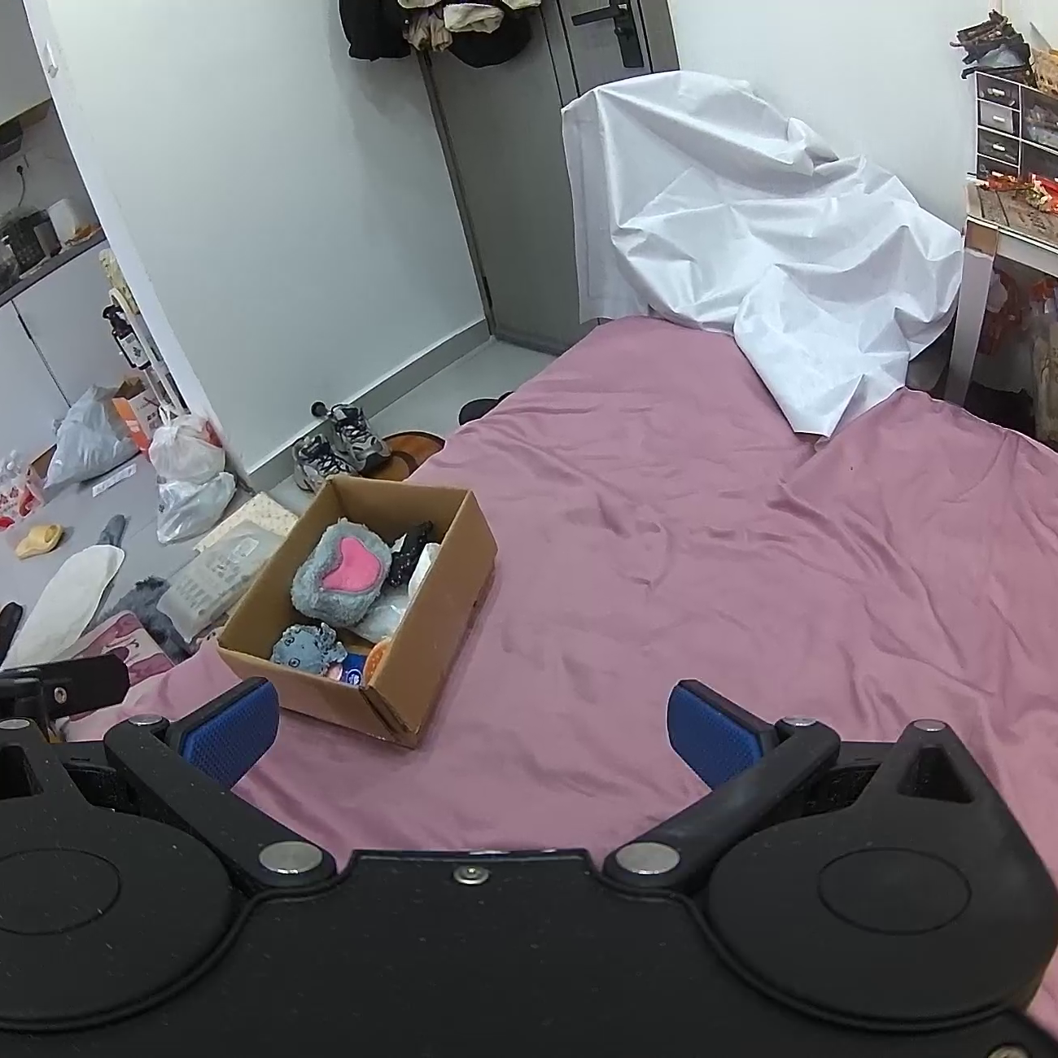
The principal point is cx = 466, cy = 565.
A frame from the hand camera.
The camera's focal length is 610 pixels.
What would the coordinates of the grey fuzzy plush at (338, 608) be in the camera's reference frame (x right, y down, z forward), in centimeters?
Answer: (-10.6, 5.8, 48.3)
